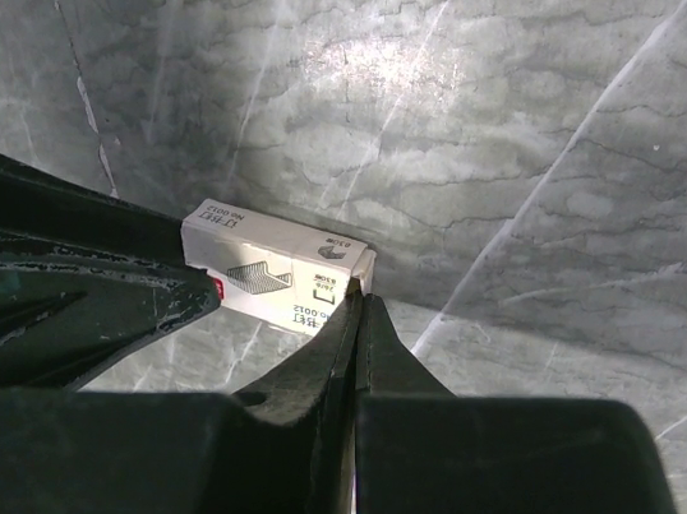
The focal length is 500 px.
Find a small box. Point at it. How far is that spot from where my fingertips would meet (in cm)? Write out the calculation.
Where the fingertips would meet: at (362, 304), depth ≈ 14.9 cm
Small box: at (279, 271), depth ≈ 14.5 cm
Ahead = object depth − fingertip depth = 14.5 − 14.9 = -0.4 cm
Right of the fingertips ≈ -2.4 cm
Down from the fingertips ≈ -1.0 cm
Total distance = √(ahead² + right² + down²) = √((-0.4)² + (-2.4)² + (-1.0)²) = 2.6 cm
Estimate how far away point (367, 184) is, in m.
0.139
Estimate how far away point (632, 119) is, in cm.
10.6
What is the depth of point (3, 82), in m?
0.167
